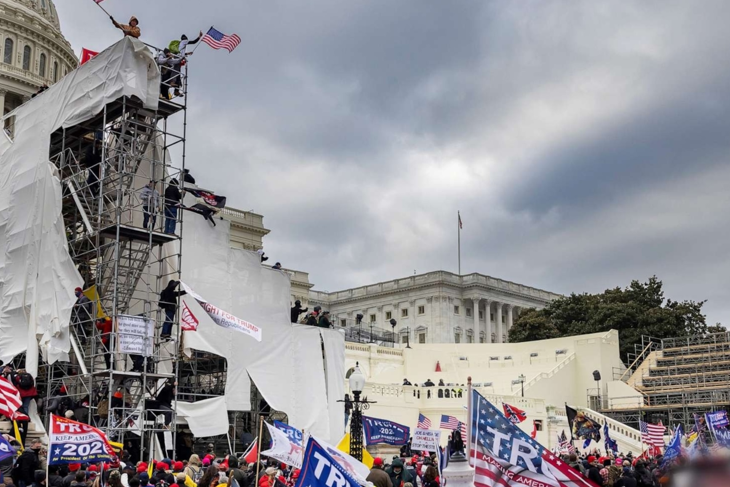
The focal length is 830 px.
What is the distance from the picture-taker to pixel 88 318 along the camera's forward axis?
90.3 ft

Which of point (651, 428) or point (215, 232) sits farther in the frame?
point (215, 232)

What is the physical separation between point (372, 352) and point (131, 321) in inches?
1080

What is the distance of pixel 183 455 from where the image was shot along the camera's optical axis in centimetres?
2708

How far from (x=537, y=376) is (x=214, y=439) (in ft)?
75.3

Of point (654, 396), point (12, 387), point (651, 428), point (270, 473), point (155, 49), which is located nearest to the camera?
point (12, 387)

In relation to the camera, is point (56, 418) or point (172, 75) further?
point (172, 75)

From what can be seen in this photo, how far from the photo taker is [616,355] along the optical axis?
169 feet

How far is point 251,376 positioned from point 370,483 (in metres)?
18.3

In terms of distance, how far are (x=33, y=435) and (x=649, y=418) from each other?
35.1 m

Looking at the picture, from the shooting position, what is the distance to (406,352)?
170 feet

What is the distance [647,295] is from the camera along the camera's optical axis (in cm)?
6176

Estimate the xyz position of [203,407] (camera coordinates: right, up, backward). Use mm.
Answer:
(-5159, -5282, -26681)

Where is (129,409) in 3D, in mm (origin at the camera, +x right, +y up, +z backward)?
(-7027, -4993, -24902)

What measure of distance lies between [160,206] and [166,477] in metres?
13.4

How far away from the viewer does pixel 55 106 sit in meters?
29.7

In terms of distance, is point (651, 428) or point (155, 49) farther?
point (155, 49)

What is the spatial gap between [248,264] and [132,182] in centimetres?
565

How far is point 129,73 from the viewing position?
2699 cm

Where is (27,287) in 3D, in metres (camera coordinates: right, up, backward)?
(-11.40, -1.53, -28.57)

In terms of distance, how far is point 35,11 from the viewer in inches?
2901

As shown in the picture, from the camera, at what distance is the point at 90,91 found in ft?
91.8

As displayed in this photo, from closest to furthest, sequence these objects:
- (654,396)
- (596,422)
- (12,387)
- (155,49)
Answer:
(12,387), (155,49), (596,422), (654,396)
